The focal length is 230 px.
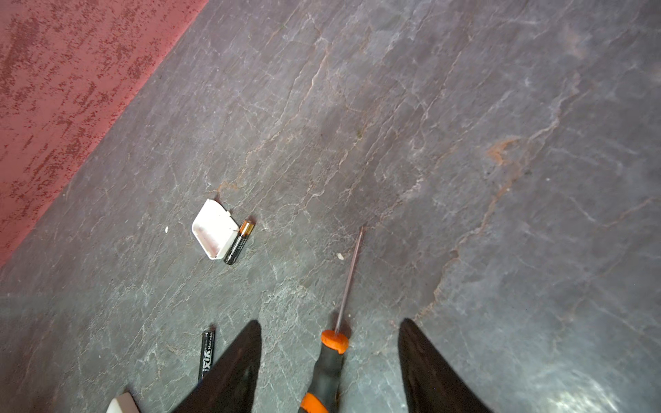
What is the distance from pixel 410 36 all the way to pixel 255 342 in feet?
0.77

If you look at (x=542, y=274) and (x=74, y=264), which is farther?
(x=74, y=264)

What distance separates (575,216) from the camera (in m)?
0.13

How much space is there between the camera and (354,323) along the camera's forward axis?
16.9 centimetres

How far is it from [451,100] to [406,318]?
5.92 inches

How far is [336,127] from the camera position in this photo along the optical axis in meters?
0.21

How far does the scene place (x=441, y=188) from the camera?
163 mm

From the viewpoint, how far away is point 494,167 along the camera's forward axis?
0.499 ft

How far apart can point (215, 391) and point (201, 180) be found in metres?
0.26

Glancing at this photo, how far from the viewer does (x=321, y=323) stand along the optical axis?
0.589ft

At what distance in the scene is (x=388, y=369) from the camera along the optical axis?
153 mm

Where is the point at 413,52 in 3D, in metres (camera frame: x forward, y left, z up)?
(0.196, -0.073, 0.117)

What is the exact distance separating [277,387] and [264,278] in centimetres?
7.9

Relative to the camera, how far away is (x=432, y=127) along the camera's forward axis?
0.574 ft

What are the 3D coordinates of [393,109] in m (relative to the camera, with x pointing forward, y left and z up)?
(0.192, -0.055, 0.070)

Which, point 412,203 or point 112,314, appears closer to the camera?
point 412,203

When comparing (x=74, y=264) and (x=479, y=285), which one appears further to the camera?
(x=74, y=264)
